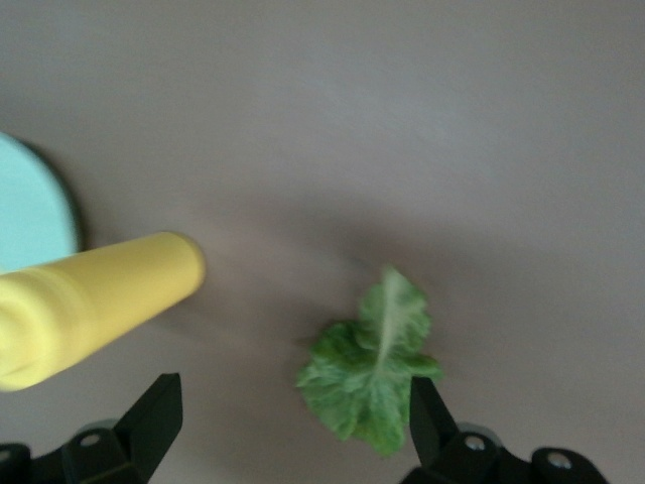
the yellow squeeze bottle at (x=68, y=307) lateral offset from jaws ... 5 inches to the left
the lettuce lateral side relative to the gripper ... right
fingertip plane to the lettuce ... 6 inches
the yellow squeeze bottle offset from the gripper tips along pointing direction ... 2 inches
